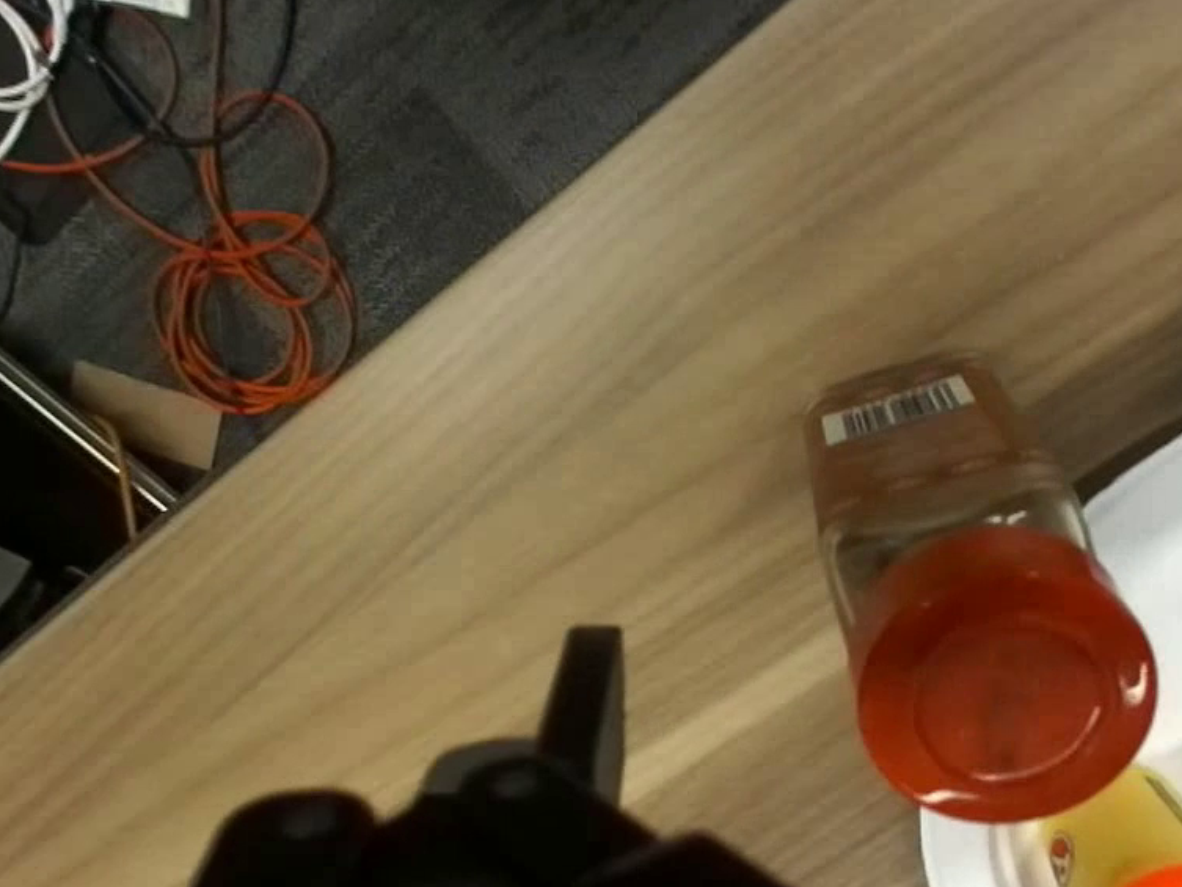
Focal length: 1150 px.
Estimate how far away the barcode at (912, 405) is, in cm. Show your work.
Real size ~ 2.9 cm
Opposite edges: (825, 433), (968, 388)
Apparent size = sqrt((968 - 825)**2 + (433 - 388)**2) = 150 px
Distance = focal length * real size / apparent size = 1150 * 2.9 / 150 = 22.2 cm
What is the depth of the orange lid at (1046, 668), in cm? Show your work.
Real size ~ 4.2 cm
Opposite edges: (857, 690), (1152, 656)
Apparent size = sqrt((1152 - 857)**2 + (690 - 656)**2) = 297 px
Distance = focal length * real size / apparent size = 1150 * 4.2 / 297 = 16.3 cm
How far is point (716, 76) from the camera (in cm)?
23.5
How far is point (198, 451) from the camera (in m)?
1.409
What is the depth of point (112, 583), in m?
0.285
